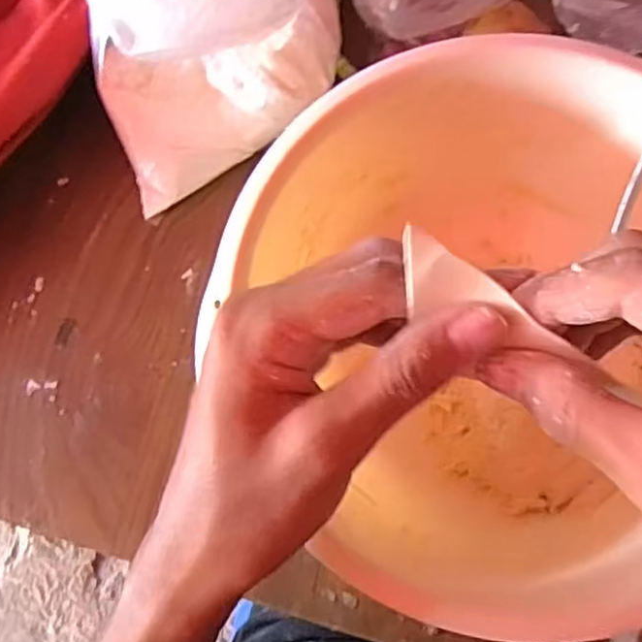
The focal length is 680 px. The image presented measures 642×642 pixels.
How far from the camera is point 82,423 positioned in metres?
0.385

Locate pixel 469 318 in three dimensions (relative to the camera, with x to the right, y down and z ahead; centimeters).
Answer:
(4.1, -0.1, 18.2)

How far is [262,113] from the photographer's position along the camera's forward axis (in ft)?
1.190

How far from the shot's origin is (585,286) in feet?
0.558

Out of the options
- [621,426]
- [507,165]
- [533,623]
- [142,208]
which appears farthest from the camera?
[142,208]

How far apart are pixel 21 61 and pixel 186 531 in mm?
284

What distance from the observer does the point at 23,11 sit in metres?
0.372

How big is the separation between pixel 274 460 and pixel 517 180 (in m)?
0.243

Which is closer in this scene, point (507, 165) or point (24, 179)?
point (507, 165)

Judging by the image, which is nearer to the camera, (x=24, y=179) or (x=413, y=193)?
(x=413, y=193)

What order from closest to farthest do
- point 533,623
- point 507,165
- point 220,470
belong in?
1. point 220,470
2. point 533,623
3. point 507,165

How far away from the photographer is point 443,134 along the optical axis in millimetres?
342

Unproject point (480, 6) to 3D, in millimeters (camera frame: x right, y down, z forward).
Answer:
(85, -166, 349)

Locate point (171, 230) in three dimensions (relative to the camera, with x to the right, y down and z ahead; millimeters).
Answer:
(-89, -55, 404)

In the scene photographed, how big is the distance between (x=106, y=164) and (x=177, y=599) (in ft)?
0.929

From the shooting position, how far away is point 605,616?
251mm

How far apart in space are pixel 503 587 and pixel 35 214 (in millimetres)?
330

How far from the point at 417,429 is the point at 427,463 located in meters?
0.019

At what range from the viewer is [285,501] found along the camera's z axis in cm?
18.8

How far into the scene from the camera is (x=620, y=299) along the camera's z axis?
0.164m

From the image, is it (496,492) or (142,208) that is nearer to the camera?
(496,492)

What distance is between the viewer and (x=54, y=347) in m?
0.394

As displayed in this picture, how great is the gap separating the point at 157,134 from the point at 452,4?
6.97 inches
